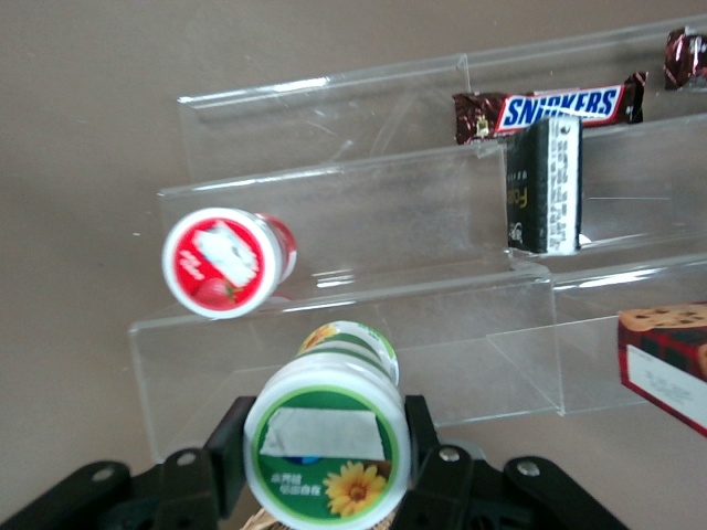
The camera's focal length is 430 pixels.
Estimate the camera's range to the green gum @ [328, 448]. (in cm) Approximately 13.1 centimeters.
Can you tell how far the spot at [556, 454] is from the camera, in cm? Approximately 39.0 centimeters.
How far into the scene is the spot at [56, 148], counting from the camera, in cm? Approximately 37.0 centimeters.
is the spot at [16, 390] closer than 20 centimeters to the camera No.
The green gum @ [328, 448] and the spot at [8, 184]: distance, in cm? Approximately 40.7 centimeters.
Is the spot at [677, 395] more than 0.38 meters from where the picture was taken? No.
